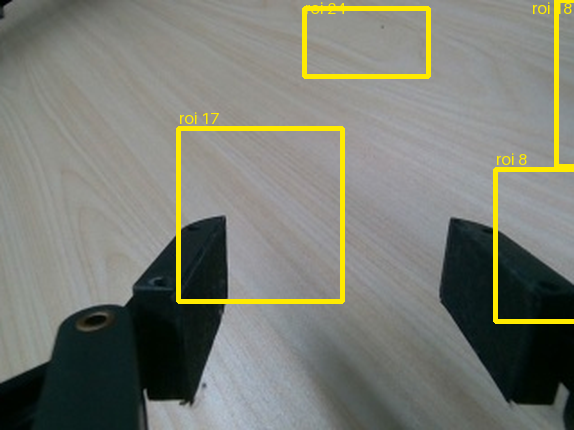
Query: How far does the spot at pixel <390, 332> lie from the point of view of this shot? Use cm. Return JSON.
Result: {"result_cm": 12.2}
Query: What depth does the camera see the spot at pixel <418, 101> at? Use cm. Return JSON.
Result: {"result_cm": 17.2}
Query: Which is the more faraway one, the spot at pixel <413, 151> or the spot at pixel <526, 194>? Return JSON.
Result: {"result": "spot at pixel <413, 151>"}
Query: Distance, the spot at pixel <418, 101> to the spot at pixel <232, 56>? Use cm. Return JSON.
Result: {"result_cm": 12.4}
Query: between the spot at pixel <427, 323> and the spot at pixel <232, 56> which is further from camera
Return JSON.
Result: {"result": "spot at pixel <232, 56>"}
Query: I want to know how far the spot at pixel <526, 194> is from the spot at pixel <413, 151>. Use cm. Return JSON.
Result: {"result_cm": 4.5}
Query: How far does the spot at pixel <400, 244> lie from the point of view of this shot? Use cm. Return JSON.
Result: {"result_cm": 13.8}
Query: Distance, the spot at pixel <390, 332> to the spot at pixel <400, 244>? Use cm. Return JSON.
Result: {"result_cm": 3.2}
